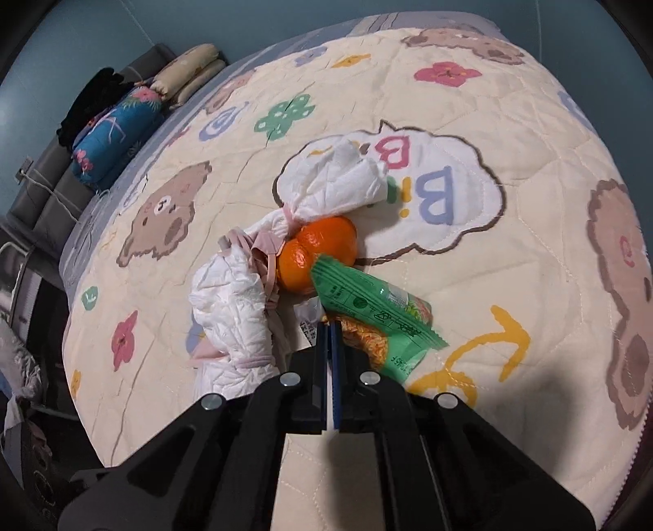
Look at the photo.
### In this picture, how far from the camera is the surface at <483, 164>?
roughly 5.9 in

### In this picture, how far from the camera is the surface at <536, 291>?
roughly 4.0 in

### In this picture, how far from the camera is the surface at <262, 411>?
roughly 2.5 in

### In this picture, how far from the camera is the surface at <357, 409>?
roughly 2.8 in

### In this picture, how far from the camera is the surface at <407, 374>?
roughly 4.5 in

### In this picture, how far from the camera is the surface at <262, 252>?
roughly 6.2 in

